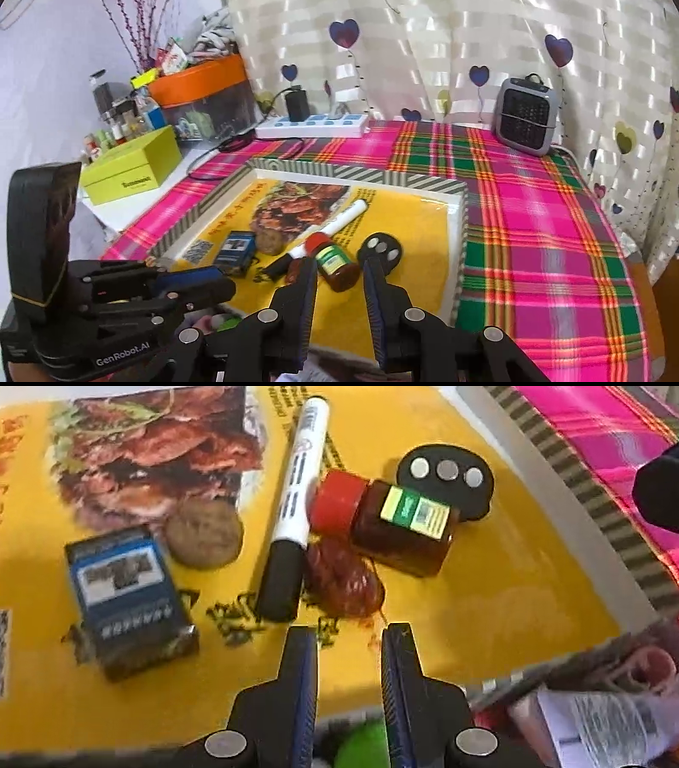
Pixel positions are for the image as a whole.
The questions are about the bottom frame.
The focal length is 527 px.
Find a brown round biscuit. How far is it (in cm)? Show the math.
Location: (203, 534)
Edges: (160, 533), (243, 536)
Size in pixels = sqrt((243 - 160)^2 + (536 - 533)^2) = 83 px
Physical size ≈ 3.2 cm
Distance = focal length * physical size / size in pixels = 527 * 3.2 / 83 = 20.3 cm
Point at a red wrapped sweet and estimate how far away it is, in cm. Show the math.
Location: (344, 580)
Edges: (344, 620), (347, 541)
Size in pixels = sqrt((347 - 344)^2 + (620 - 541)^2) = 79 px
Physical size ≈ 3.0 cm
Distance = focal length * physical size / size in pixels = 527 * 3.0 / 79 = 20.0 cm
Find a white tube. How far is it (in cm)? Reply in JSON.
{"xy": [612, 725], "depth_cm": 15.0}
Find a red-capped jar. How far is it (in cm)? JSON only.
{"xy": [391, 521], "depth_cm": 20.1}
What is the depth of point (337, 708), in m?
0.17
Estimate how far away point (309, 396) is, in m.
0.31
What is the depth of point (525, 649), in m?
0.20
